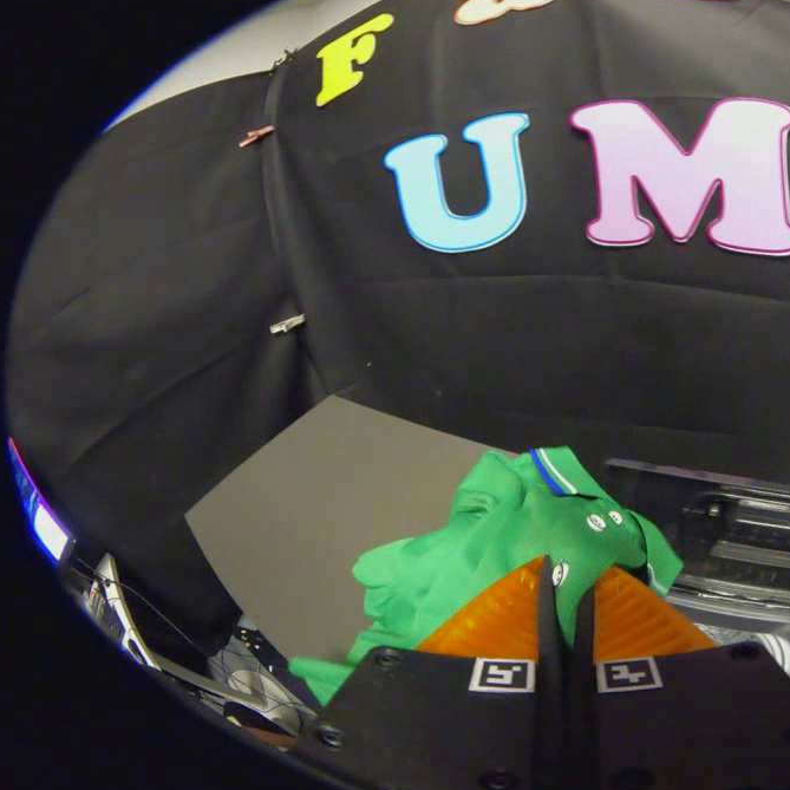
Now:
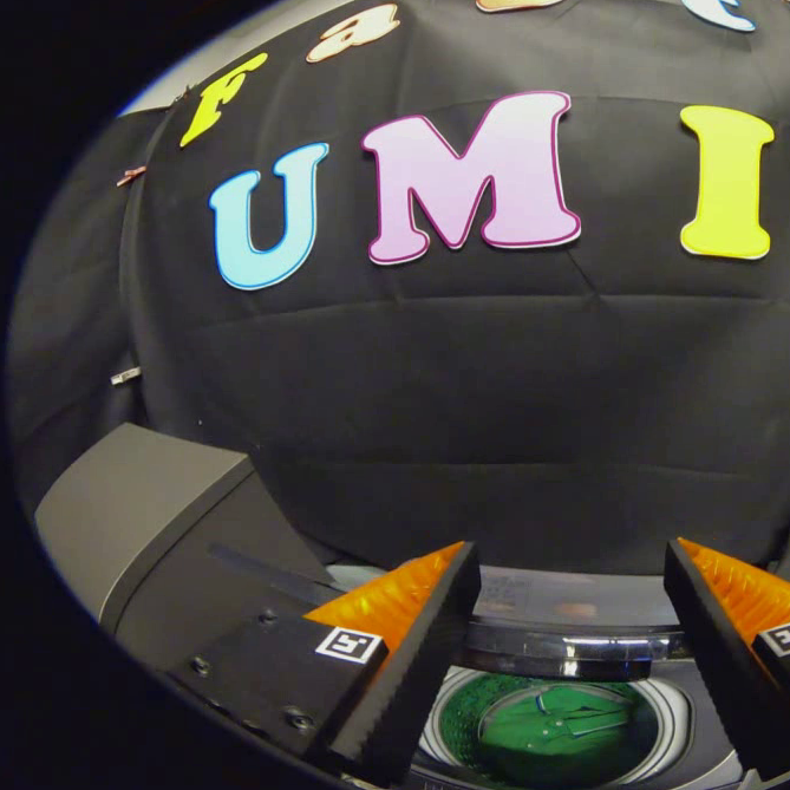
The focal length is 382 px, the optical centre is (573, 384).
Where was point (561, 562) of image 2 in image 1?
hidden
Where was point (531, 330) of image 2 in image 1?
[757, 318]
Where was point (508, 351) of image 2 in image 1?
[737, 332]
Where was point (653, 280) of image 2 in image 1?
out of view
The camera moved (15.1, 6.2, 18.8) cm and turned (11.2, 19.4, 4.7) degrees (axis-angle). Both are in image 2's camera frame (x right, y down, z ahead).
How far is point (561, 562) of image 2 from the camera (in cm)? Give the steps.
In image 1: hidden, so can't triangulate
Depth by eye ≈ 67.6 cm
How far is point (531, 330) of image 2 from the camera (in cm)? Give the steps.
In image 1: (757, 318)
Lens distortion: too large to triangulate
Depth by eye ≈ 50.9 cm
